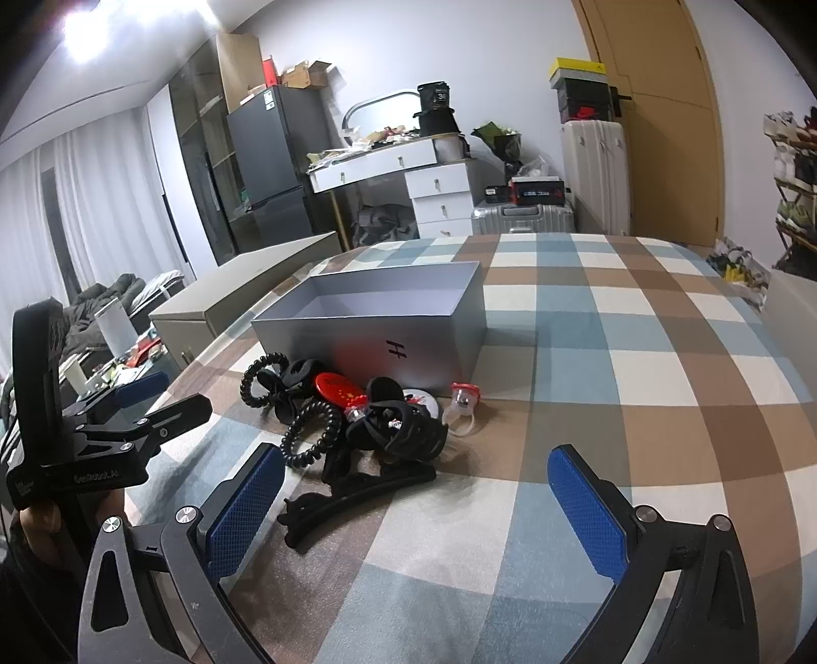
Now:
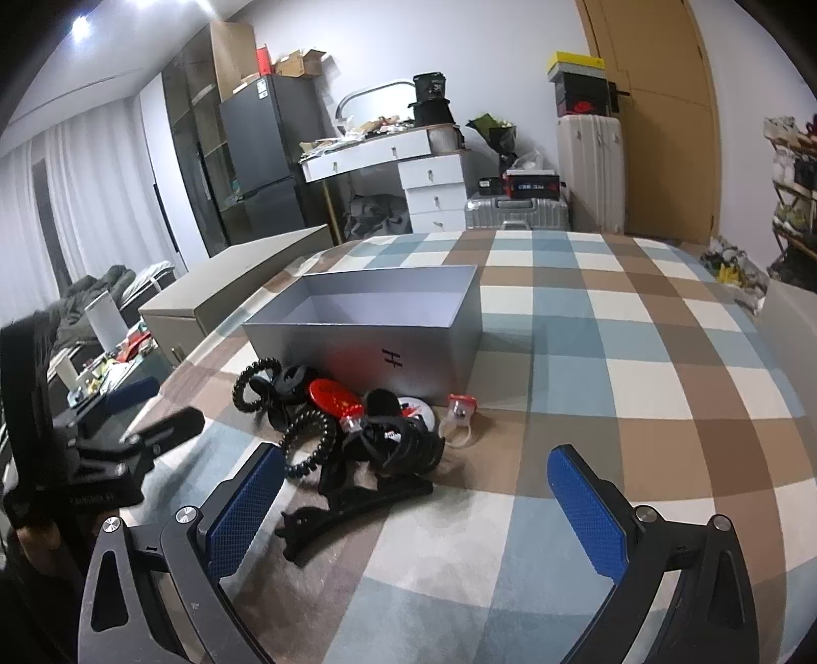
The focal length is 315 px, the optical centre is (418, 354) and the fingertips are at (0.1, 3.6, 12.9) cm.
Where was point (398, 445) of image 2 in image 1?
[400, 430]
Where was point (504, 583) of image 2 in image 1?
[508, 570]
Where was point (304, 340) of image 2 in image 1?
[310, 334]
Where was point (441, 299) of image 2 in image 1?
[443, 292]
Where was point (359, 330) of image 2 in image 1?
[364, 322]
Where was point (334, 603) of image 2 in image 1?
[334, 590]
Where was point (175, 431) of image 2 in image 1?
[183, 416]
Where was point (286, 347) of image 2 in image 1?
[293, 342]
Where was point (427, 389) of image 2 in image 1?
[432, 380]
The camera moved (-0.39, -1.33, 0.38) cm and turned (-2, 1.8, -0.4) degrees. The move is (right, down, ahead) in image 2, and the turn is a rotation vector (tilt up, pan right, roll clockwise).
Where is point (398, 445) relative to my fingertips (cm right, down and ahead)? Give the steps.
Same point in image 1: (400, 430)
Lens distortion: small
With the camera's turn undone = (400, 430) rotated by (2, -1.8, 0.4) degrees = (390, 418)
Parallax in y = 418 − 445 = -27 px
Pixels from centre = 418 − 354 = 64 px
Depth = (focal length × move down − pixels from centre × move ahead) ÷ parallax = (315 × (-1.33) − 64 × 0.38) ÷ (-27) = (-418.95 − 24.32) ÷ (-27) = -443.27 ÷ (-27) = 16.4 cm
Right of the camera ≈ -1.0 cm
Down from the camera ≈ 4.9 cm
From the fingertips = (right, down, depth) − fingertips = (-1.0, 4.9, 16.4) − (0.1, 3.6, 12.9) = (-1.1, 1.3, 3.5) cm
Between the fingers? no
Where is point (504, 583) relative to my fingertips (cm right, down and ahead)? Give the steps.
Same point in image 1: (508, 570)
Lens distortion: too large to triangulate
Estimated depth ≈ 11.5 cm
Right of the camera ≈ 4.0 cm
Down from the camera ≈ 10.7 cm
From the fingertips = (right, down, depth) − fingertips = (4.0, 10.7, 11.5) − (0.1, 3.6, 12.9) = (3.9, 7.1, -1.4) cm
Between the fingers? no
